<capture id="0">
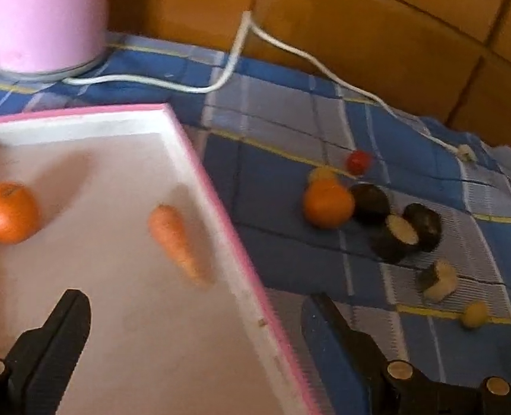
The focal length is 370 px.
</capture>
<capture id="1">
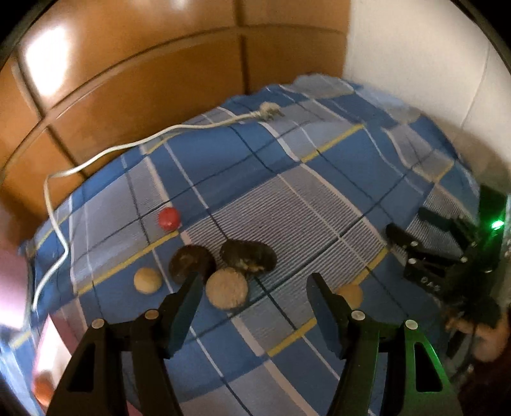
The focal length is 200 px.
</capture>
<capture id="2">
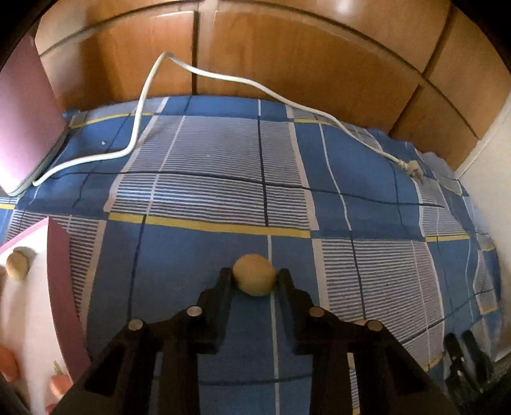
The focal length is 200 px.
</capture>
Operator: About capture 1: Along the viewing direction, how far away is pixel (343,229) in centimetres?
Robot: 19.8 cm
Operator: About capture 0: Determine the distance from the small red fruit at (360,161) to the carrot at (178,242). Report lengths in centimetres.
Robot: 23.1 cm
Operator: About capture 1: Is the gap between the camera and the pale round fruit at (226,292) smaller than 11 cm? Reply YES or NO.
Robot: NO
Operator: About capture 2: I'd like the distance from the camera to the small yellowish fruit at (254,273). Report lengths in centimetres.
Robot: 11.1 cm
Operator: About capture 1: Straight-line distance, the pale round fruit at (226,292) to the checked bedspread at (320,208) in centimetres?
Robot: 13.8 cm
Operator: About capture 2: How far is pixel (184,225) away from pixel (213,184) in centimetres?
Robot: 4.6 cm
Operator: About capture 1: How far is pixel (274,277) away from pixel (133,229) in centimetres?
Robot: 17.6 cm
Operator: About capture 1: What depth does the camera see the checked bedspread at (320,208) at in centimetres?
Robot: 21.5 cm
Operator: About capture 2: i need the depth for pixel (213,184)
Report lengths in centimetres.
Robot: 16.2 cm
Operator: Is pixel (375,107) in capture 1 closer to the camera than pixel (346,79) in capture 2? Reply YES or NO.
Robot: NO
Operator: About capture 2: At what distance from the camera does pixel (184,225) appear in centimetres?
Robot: 13.8 cm
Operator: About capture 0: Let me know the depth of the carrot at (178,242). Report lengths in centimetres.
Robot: 22.5 cm
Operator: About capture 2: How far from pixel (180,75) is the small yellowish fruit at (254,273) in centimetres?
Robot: 29.9 cm
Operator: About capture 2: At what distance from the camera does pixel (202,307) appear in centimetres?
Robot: 7.8 cm
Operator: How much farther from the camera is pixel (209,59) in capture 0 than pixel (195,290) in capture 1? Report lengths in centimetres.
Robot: 36.1 cm
